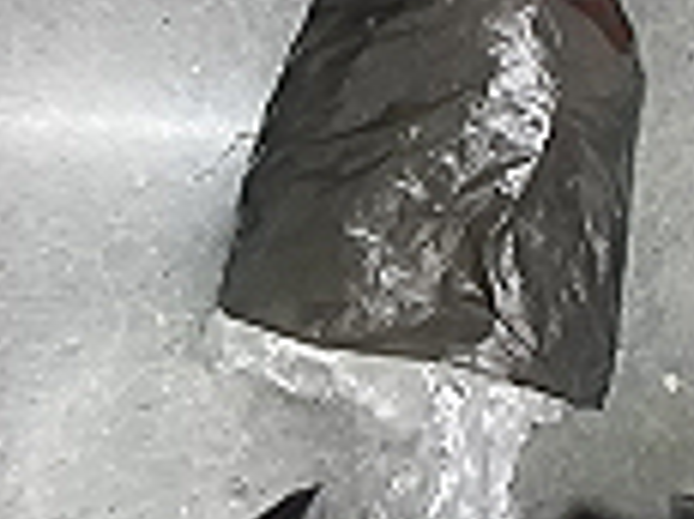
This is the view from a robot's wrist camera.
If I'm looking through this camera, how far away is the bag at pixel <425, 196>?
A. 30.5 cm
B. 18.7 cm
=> A
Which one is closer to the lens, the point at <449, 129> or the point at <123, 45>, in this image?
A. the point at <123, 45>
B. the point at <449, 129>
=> B
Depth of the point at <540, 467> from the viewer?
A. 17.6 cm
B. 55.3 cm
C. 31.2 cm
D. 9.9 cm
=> B
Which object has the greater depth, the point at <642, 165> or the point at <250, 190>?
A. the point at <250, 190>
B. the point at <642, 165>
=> B
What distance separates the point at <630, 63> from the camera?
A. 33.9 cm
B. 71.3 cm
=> A
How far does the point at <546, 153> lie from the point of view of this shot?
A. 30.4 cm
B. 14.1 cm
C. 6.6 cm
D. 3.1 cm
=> A
